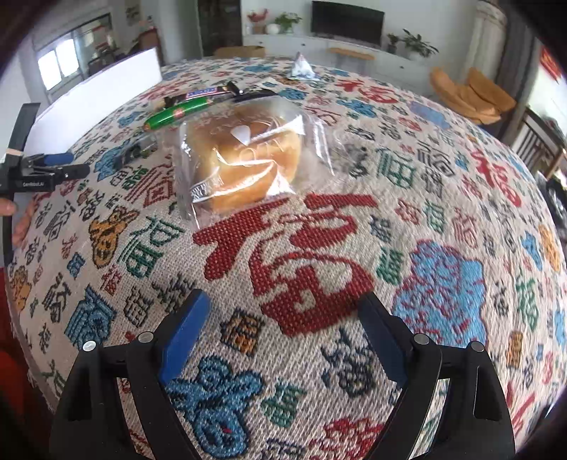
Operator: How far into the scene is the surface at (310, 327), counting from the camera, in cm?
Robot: around 10.8 centimeters
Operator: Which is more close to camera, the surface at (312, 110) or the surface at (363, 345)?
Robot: the surface at (363, 345)
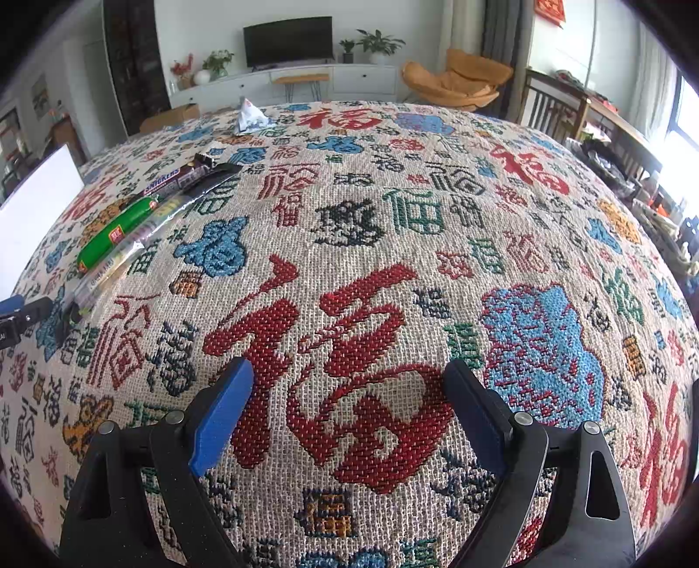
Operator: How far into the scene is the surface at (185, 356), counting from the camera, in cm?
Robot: around 11.8 centimeters
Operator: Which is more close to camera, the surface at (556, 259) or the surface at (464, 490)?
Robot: the surface at (464, 490)
